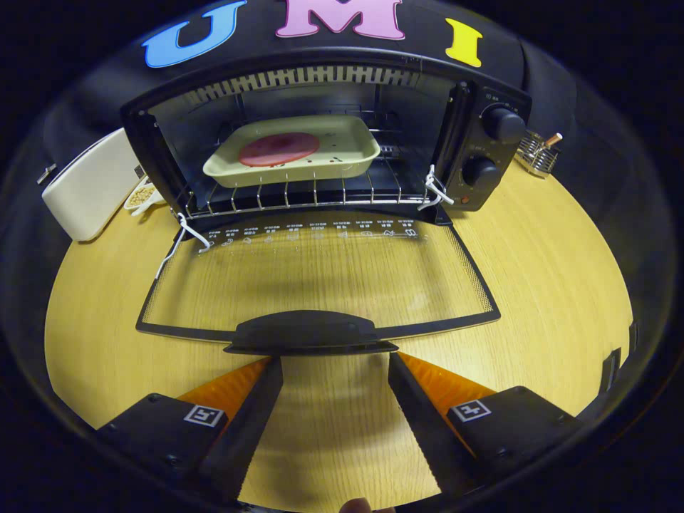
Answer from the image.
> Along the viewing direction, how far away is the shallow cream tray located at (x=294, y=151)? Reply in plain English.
That's 18.1 centimetres.
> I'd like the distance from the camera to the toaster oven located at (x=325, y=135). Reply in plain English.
Somewhere near 20.6 centimetres.
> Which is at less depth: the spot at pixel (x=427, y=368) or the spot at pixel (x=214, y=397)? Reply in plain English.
The spot at pixel (x=214, y=397) is nearer.
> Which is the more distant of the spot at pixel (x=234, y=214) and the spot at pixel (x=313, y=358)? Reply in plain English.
My answer is the spot at pixel (x=234, y=214).
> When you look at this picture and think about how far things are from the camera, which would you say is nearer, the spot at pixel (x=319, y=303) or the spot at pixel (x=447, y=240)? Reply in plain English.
Looks like the spot at pixel (x=319, y=303).
